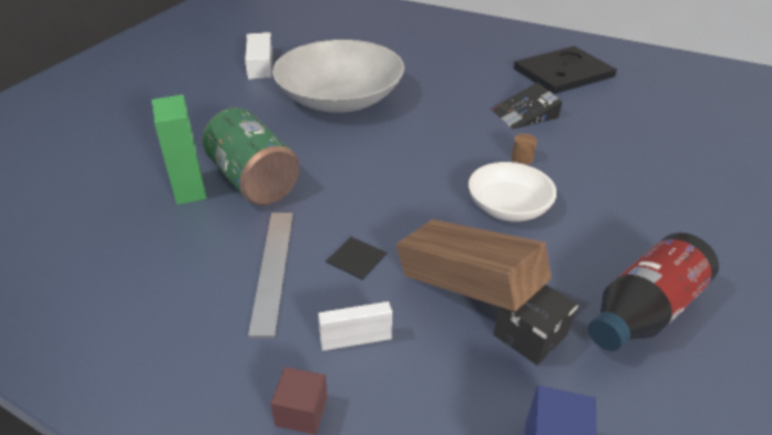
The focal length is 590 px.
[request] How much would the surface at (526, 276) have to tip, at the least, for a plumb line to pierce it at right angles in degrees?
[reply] 68
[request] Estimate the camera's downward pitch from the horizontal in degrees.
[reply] 40
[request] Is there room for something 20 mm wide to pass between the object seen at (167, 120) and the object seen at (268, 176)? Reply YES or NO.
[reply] NO.
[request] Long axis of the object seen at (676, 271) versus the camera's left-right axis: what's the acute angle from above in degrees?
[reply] 43
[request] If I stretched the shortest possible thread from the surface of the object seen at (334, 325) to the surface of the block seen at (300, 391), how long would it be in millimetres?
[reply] 45
